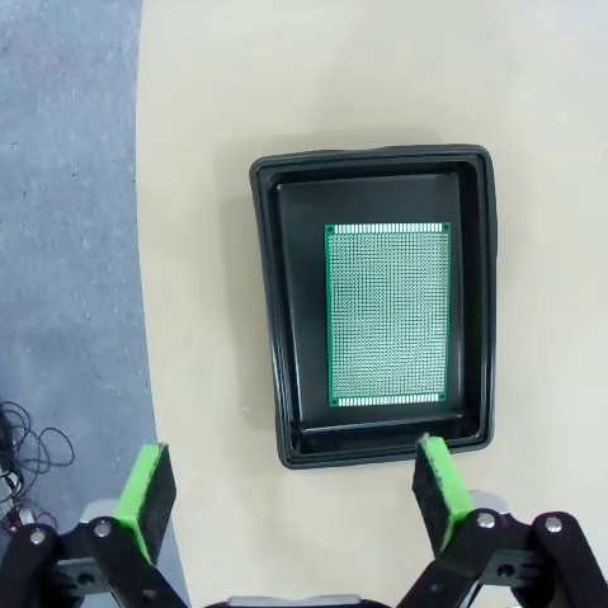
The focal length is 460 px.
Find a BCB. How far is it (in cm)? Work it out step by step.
Pixel: (387, 314)
Opposite edges: (387, 223), (391, 404)
Apparent span = √((391 − 387)² + (404 − 223)²) = 181 px
True span ≈ 11.9 cm
Distance = focal length × true span ÷ apparent span = 460 × 11.9 ÷ 181 = 30.2 cm
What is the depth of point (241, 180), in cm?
27.2
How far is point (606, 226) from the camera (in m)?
0.268
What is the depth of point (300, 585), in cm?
34.0
